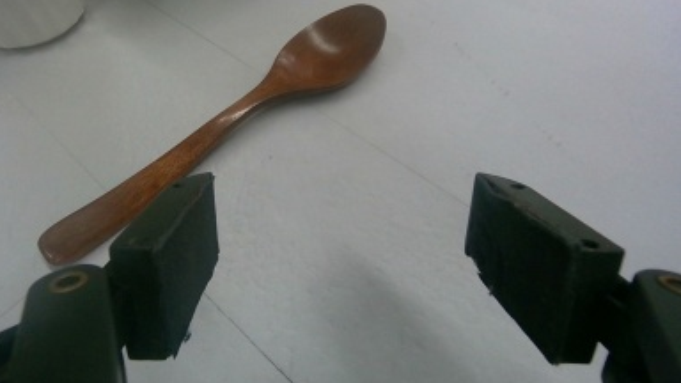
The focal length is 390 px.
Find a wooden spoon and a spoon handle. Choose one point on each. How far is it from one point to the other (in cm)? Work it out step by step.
Wooden spoon: at (330, 50), depth: about 18.8 cm
Spoon handle: at (96, 222), depth: about 14.6 cm
Gap in the image plane: about 12.1 cm
Depth gap = 18.8 - 14.6 = 4.2 cm
Distance = sqrt(gap in the image plane^2 + depth gap^2) = sqrt(12.1^2 + 4.2^2) = 12.8 cm
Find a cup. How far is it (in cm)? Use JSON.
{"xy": [15, 4], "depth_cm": 18.6}
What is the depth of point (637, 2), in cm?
23.6
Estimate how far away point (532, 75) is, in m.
0.198
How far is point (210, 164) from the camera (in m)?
0.168
